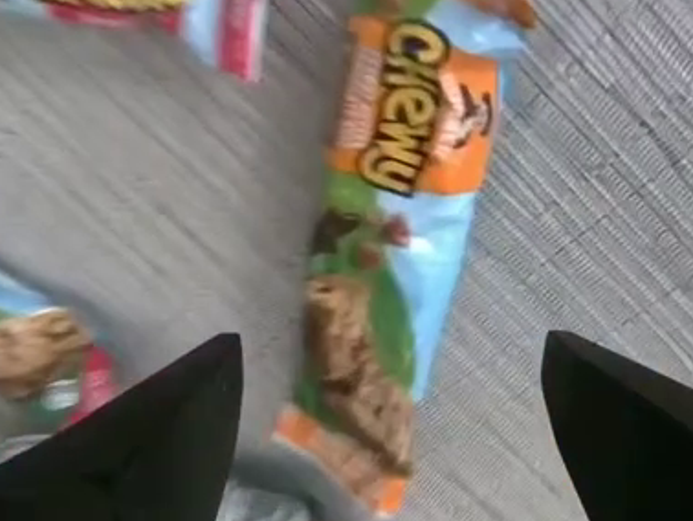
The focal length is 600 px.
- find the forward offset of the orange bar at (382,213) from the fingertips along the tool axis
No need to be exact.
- 1 inch
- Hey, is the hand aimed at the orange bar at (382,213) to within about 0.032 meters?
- Yes
